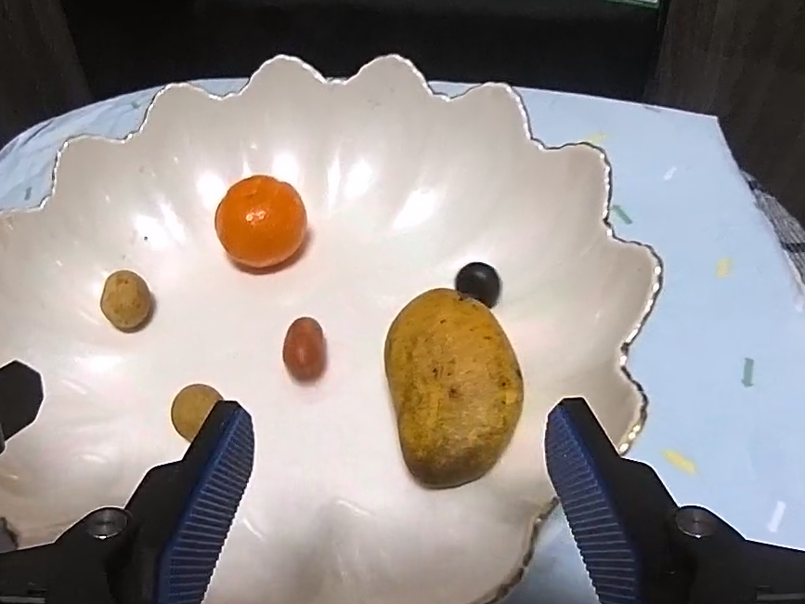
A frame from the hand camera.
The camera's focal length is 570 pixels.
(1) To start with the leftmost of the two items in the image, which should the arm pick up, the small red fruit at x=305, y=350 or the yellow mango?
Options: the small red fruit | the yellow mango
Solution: the small red fruit
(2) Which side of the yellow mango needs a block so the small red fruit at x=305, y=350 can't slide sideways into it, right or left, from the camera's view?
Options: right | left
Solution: left
